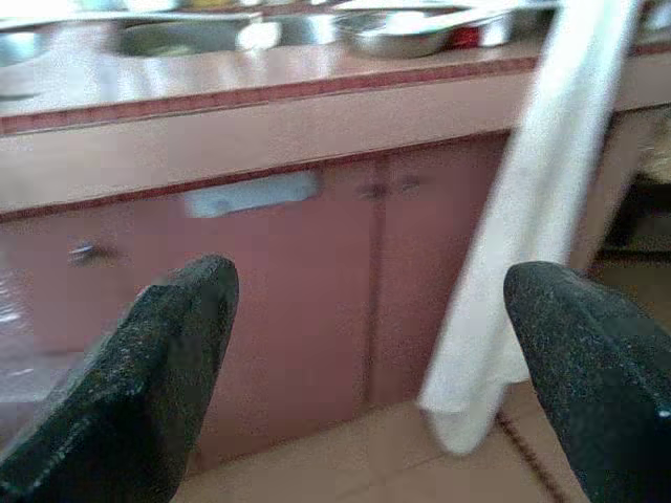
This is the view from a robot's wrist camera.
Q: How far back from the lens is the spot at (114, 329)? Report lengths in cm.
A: 6.6 cm
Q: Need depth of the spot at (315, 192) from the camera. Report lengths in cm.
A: 52.2 cm
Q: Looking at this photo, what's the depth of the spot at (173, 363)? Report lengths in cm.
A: 6.5 cm
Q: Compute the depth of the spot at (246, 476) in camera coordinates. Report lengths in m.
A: 0.833 m
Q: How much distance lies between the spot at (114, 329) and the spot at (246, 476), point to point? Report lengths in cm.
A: 89.7 cm
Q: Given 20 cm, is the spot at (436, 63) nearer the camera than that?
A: no
